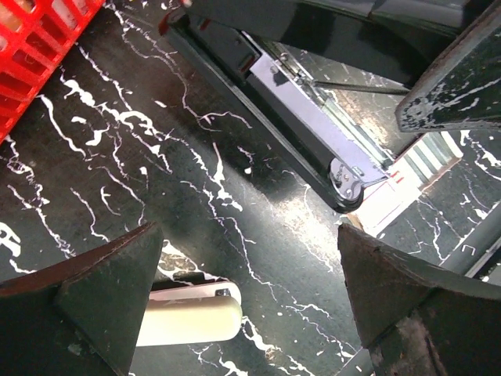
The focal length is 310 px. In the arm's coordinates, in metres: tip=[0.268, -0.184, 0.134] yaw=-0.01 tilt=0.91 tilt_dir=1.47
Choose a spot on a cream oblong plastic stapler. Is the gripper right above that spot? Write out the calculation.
Cream oblong plastic stapler: at (199, 313)
Spot straight below the gripper: (231, 218)
Gap right in the picture ≈ -0.025 m
Gap up in the picture ≈ -0.066 m
Picture right, in the arm's axes = (cos(yaw), sin(yaw)) = (cos(-0.01), sin(-0.01)) = (1.000, -0.010)
Picture up, in the arm's axes = (-sin(yaw), cos(yaw)) = (0.010, 1.000)
Move = gap right × picture right + gap up × picture up = -0.025 × (1.000, -0.010) + (-0.066) × (0.010, 1.000) = (-0.026, -0.066) m
New position = tip + move = (0.268, -0.184) + (-0.026, -0.066) = (0.242, -0.250) m
Distance to move = √((-0.026)² + (-0.066)²) = 0.071 m
Lined up (within 0.02 m)? 0.071 ≥ 0.02, so no
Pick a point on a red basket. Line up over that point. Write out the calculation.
Red basket: at (32, 50)
Spot straight below the gripper: (231, 218)
Gap right in the picture ≈ -0.141 m
Gap up in the picture ≈ 0.114 m
Picture right, in the arm's axes = (cos(yaw), sin(yaw)) = (cos(-0.01), sin(-0.01)) = (1.000, -0.010)
Picture up, in the arm's axes = (-sin(yaw), cos(yaw)) = (0.010, 1.000)
Move = gap right × picture right + gap up × picture up = -0.141 × (1.000, -0.010) + 0.114 × (0.010, 1.000) = (-0.140, 0.115) m
New position = tip + move = (0.268, -0.184) + (-0.140, 0.115) = (0.128, -0.069) m
Distance to move = √((-0.140)² + 0.115²) = 0.181 m
Lined up before moving (within 0.02 m)? 0.181 ≥ 0.02, so no
